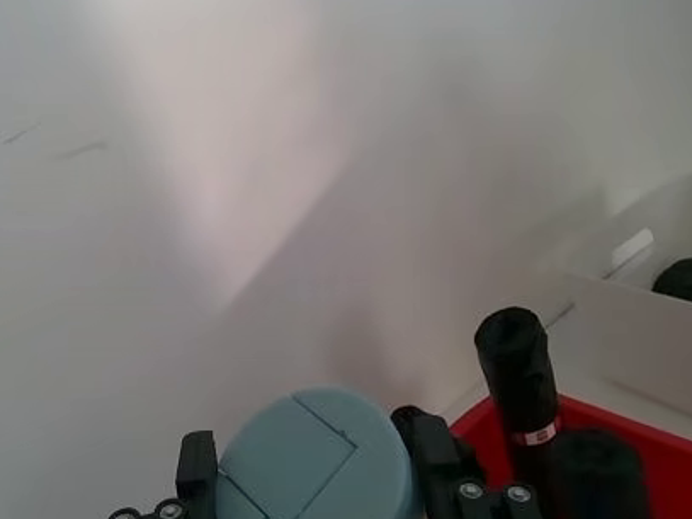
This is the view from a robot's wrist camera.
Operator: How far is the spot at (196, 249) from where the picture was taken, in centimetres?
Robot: 46.4 cm
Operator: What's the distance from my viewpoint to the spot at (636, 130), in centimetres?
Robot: 74.1 cm
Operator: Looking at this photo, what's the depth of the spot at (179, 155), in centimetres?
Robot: 44.6 cm
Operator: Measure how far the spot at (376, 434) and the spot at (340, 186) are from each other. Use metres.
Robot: 0.373 m
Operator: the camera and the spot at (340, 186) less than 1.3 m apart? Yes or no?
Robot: yes
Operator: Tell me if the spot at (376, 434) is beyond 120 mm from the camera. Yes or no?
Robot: yes
